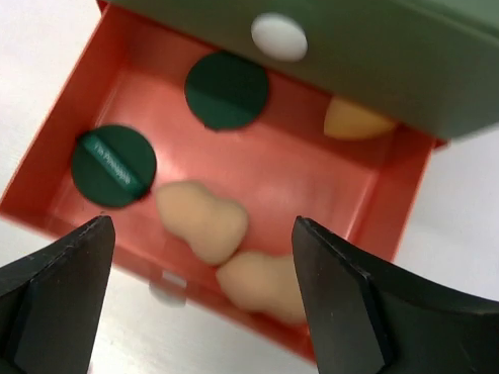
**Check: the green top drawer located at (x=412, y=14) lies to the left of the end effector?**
Nope.

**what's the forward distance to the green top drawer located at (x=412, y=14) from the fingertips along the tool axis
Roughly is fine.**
Approx. 3 centimeters.

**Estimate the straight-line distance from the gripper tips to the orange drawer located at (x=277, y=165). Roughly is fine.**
Approx. 12 centimeters.

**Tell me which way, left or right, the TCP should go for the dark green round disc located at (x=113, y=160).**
Left.

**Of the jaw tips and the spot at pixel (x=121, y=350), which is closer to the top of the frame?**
The jaw tips.

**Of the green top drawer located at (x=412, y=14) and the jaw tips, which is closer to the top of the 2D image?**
The green top drawer located at (x=412, y=14).

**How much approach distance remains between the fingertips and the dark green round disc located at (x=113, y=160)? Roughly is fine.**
Approx. 8 centimeters.

